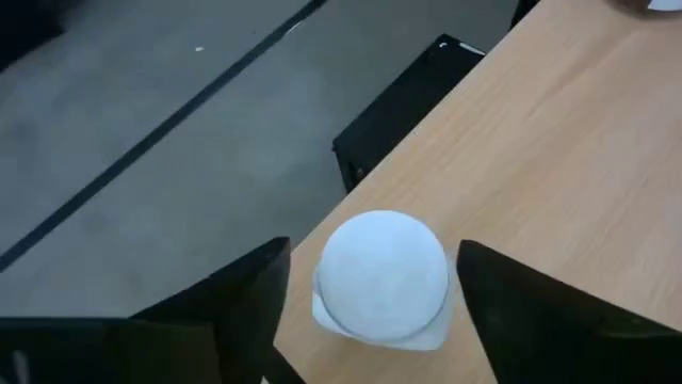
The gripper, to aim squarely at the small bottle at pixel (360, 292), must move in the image down.
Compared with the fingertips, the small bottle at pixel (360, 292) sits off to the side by 5 mm to the left.
